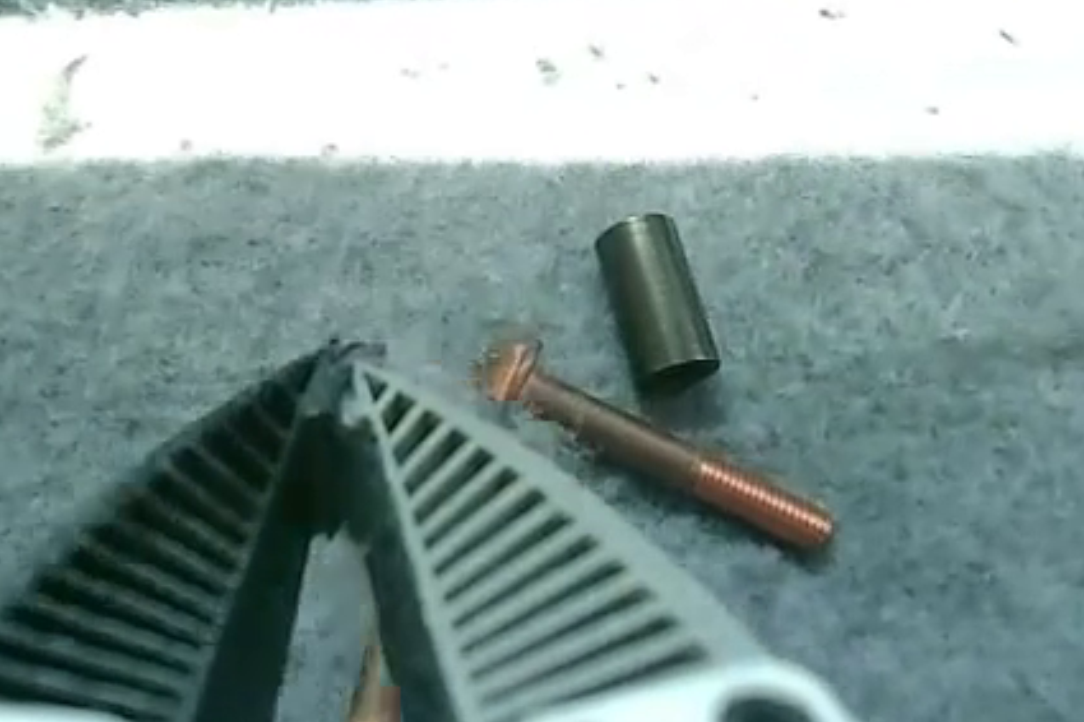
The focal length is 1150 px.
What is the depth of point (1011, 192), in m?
0.261
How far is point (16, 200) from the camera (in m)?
0.268
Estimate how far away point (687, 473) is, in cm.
22.6
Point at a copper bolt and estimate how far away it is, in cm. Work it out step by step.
Pixel: (506, 373)
Edge pixels: (485, 354), (832, 528)
Span in pixels = sqrt((832 - 485)^2 + (528 - 354)^2) = 388 px
True span ≈ 7.4 cm
Distance from the camera = focal length * true span / span in pixels = 1150 * 7.4 / 388 = 21.9 cm
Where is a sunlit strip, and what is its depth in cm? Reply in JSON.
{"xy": [1059, 54], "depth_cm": 27.9}
